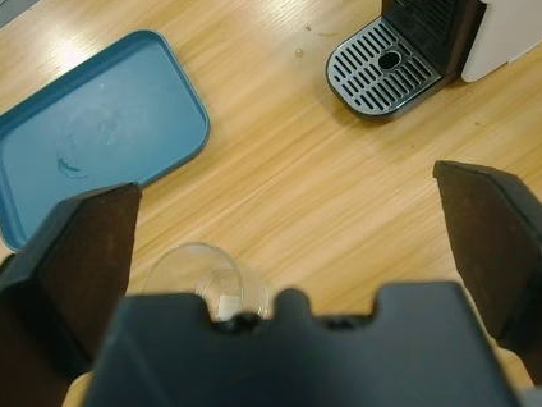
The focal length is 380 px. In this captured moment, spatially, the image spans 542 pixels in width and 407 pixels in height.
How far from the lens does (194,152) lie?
0.37 metres

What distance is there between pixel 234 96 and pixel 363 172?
152 millimetres

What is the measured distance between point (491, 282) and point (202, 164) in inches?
12.36

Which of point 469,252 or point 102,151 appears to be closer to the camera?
point 469,252

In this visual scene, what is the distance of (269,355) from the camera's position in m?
0.05

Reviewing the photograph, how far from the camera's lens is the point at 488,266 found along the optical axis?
0.09 m

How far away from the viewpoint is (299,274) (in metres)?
0.32

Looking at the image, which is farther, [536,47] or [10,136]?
[10,136]

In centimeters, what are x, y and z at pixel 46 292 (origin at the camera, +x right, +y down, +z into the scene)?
(-4.4, 1.7, 7.6)

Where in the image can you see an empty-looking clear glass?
(202, 277)

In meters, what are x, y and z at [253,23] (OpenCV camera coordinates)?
(-0.018, -0.189, 0.405)

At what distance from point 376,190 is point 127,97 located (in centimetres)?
27.9

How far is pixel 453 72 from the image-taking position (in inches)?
12.23

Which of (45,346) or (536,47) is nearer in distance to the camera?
(45,346)

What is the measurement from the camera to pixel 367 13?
376 millimetres

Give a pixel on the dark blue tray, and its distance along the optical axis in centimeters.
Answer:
(95,136), 40.9 centimeters

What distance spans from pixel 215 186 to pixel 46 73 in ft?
0.85

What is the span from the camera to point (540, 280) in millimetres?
72

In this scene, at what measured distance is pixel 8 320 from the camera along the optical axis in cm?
7.1
